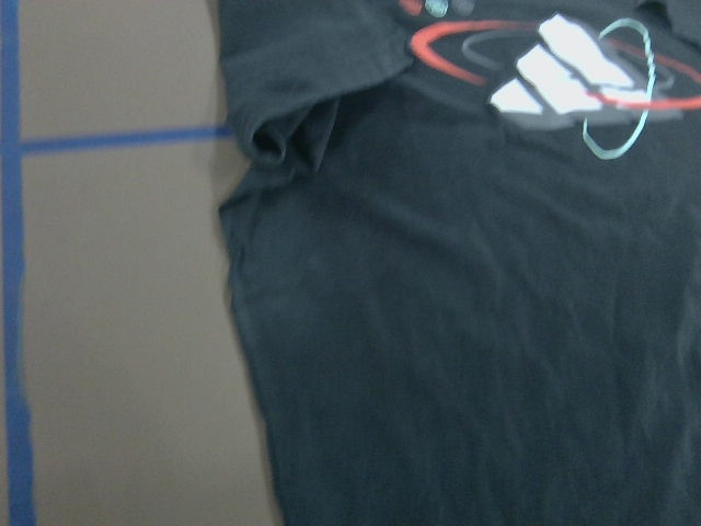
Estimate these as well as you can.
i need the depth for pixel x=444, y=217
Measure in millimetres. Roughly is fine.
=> Roughly 305mm.
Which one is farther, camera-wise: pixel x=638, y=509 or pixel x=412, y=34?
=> Pixel x=412, y=34.
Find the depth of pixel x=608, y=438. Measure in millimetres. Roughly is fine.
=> Roughly 268mm.
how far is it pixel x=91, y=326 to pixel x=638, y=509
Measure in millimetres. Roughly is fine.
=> Roughly 285mm.
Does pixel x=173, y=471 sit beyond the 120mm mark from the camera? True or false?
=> True.
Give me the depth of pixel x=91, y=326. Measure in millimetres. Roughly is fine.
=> Roughly 244mm.
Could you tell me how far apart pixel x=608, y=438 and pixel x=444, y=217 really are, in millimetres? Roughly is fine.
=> Roughly 149mm.
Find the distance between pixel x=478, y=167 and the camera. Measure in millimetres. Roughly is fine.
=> Roughly 324mm.
